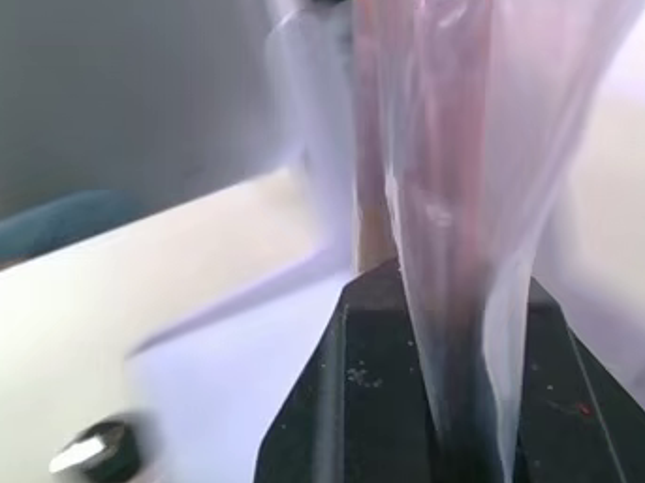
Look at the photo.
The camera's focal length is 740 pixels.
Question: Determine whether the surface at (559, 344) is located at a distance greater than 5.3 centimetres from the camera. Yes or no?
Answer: yes

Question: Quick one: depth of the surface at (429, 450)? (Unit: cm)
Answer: Depth: 6.0 centimetres.

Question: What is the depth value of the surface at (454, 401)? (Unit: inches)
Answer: 2.6 inches.

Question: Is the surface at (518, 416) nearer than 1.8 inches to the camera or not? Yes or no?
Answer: no

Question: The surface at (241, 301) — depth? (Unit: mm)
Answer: Close to 368 millimetres.

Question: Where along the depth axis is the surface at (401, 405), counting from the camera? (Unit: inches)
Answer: Roughly 2.4 inches from the viewpoint.

